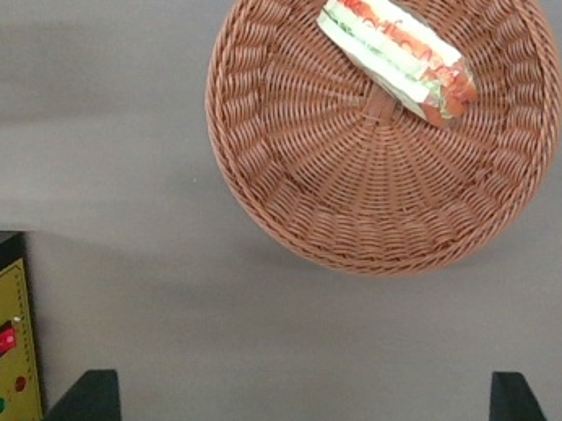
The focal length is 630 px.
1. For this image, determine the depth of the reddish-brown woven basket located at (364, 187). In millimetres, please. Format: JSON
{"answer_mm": 577}
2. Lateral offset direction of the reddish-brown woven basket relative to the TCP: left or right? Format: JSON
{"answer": "right"}
